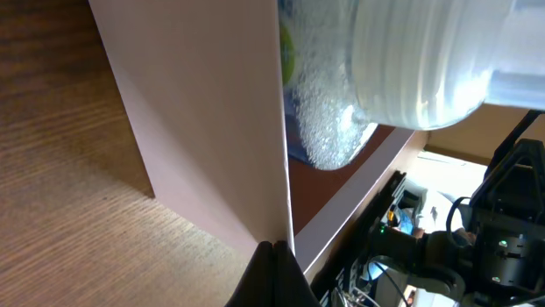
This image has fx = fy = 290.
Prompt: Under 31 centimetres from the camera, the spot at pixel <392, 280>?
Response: No.

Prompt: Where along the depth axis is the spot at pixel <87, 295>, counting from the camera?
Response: ~14.0 centimetres.

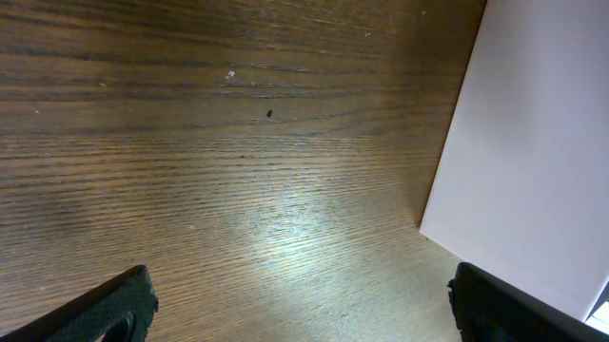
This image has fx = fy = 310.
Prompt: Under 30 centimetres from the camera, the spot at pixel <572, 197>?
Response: Yes.

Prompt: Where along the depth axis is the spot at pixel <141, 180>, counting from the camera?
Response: ~10.6 centimetres.

